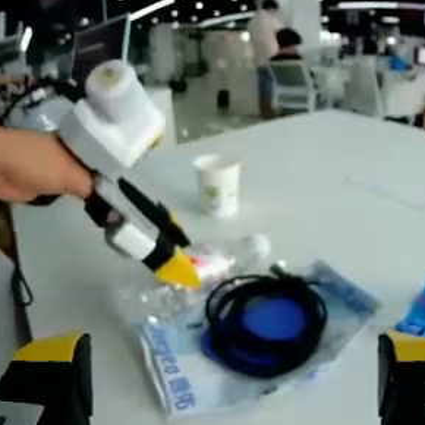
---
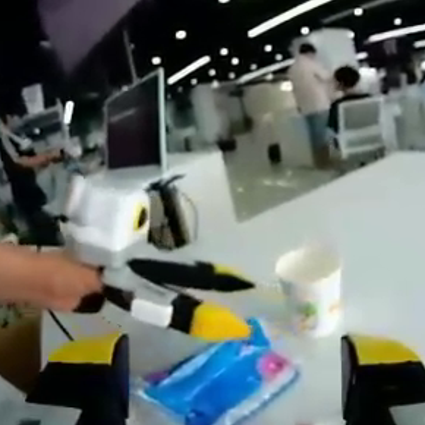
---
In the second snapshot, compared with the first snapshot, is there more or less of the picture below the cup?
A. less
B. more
A
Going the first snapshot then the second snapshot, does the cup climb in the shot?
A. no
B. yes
A
